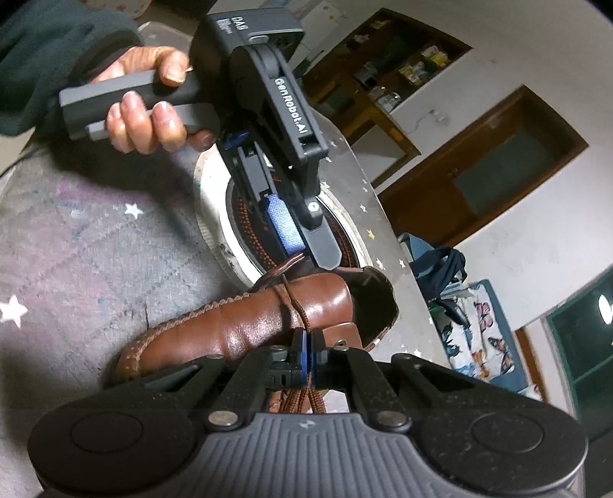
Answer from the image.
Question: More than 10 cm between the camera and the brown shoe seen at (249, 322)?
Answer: yes

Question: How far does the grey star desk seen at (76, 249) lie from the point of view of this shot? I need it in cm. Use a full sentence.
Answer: The range from the camera to the grey star desk seen at (76, 249) is 15.6 cm.

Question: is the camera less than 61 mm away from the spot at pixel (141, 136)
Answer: no

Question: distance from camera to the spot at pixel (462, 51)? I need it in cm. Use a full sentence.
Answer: The camera sees the spot at pixel (462, 51) at a depth of 226.9 cm.

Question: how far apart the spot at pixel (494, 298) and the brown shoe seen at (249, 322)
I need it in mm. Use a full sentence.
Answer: A straight line from the spot at pixel (494, 298) to the brown shoe seen at (249, 322) would be 1983 mm long.

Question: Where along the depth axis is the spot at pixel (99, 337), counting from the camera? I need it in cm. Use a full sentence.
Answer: From the lens, the spot at pixel (99, 337) is about 14.1 cm away.

